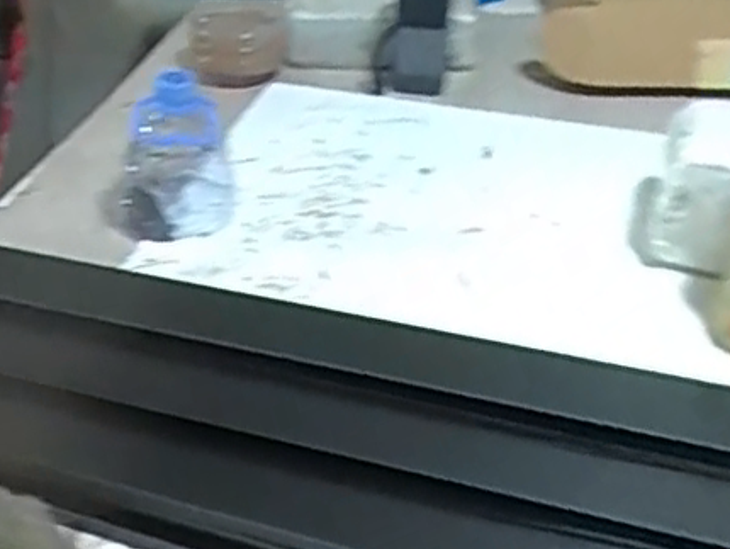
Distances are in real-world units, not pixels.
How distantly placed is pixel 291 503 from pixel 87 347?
0.185 meters

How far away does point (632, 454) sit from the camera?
57.6 cm

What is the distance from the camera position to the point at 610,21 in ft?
3.450

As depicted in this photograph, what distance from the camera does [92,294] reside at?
0.649m

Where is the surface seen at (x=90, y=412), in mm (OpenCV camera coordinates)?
(-171, 86, 609)

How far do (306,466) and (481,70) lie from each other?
2.148 ft

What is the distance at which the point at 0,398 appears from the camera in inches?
24.64

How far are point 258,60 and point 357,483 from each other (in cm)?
61.0

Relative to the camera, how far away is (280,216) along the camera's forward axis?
846mm

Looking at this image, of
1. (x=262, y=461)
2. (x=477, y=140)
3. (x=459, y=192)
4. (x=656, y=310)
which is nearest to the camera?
(x=262, y=461)

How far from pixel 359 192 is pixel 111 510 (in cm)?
41.4

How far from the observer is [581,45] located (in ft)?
3.483

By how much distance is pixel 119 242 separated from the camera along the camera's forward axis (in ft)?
2.729

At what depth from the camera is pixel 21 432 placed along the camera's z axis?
2.060 ft

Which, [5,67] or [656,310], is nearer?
[656,310]

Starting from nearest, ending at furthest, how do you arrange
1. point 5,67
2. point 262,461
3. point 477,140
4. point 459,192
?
point 262,461
point 459,192
point 477,140
point 5,67

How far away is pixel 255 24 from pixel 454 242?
1.164 ft

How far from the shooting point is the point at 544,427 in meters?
0.583

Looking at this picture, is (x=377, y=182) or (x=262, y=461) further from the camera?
(x=377, y=182)

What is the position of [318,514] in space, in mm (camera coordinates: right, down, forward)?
(-27, 136, 568)

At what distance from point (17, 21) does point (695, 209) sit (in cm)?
129.2

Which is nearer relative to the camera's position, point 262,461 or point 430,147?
point 262,461

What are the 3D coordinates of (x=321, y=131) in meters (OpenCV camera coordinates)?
(-0.043, -0.139, 0.971)
